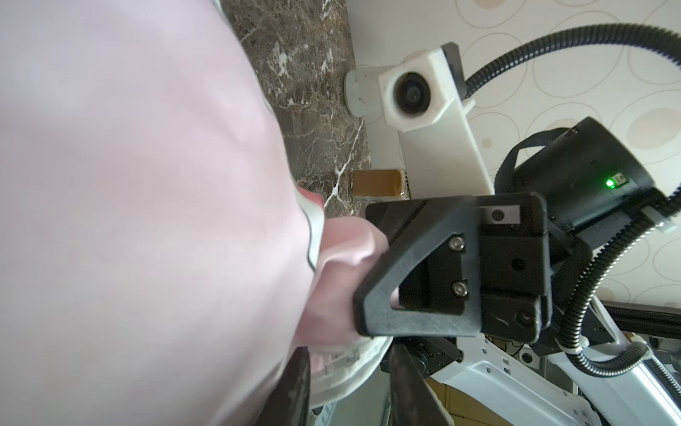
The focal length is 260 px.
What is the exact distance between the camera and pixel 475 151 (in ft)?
0.473

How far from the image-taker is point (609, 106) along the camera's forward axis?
0.379 meters

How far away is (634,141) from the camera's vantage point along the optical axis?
384 millimetres

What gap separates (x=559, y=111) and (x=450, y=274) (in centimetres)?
44.3

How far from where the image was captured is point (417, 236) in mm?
115

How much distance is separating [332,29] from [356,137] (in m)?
0.159

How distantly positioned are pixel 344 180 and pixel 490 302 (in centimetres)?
31.1

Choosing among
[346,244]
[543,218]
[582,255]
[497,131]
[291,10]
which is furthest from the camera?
[497,131]

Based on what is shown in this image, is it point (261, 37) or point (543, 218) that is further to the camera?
point (261, 37)

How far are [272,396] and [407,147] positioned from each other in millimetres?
135

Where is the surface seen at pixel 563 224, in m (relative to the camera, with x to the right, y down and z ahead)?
(0.158, 0.008, 0.176)

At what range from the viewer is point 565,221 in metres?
0.174

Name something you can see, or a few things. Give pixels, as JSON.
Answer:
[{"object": "pink cloth", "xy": [122, 181]}]

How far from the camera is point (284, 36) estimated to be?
274 mm

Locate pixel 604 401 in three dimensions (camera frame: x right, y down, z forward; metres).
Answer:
(0.248, 0.165, 0.233)

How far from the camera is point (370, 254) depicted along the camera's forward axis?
10.9 centimetres

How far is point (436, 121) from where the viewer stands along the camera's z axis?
14.2 centimetres
